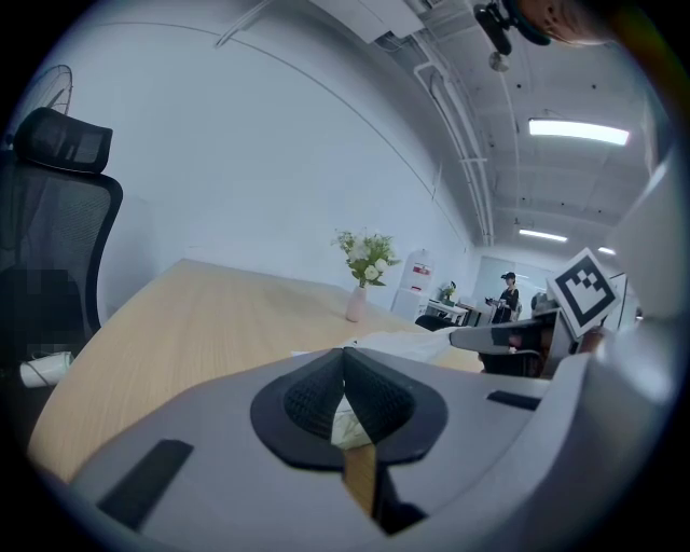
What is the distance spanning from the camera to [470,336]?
14.8 cm

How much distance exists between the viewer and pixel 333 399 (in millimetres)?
87

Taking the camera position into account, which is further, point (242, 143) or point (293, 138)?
point (293, 138)

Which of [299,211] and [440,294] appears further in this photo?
[440,294]

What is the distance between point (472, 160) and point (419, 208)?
1.055m

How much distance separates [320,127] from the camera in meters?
0.853

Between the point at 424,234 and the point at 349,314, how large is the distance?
5.784ft

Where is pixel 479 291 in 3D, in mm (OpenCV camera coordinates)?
(3705, 543, 3671)

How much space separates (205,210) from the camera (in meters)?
0.620

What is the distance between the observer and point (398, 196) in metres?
1.446

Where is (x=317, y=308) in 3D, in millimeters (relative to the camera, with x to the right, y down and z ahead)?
(-96, 136, 583)

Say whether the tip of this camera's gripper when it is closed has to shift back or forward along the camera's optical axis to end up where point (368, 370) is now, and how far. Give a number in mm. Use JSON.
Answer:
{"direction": "back", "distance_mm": 29}

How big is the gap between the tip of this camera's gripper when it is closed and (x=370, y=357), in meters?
0.019

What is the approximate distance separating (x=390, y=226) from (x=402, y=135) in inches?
39.76

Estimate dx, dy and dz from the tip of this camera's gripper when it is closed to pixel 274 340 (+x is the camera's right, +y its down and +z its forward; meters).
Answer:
(-0.149, 0.087, 0.193)

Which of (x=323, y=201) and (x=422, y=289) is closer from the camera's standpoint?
(x=323, y=201)

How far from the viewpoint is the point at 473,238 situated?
3571 mm

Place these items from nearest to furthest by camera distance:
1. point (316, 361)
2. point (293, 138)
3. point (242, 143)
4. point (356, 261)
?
point (316, 361)
point (356, 261)
point (242, 143)
point (293, 138)

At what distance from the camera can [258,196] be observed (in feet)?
2.498

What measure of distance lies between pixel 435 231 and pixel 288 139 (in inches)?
81.50

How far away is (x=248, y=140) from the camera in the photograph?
0.644 meters

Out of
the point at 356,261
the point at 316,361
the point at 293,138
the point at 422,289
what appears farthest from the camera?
the point at 422,289

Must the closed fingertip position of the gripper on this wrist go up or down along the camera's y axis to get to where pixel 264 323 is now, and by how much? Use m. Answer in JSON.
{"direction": "down", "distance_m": 0.070}

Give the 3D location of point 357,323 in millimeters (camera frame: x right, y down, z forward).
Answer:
(48, 181, 546)

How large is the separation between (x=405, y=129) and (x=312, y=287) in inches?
73.54

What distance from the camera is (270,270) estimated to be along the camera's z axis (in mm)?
892

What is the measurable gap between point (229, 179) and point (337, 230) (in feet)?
2.390
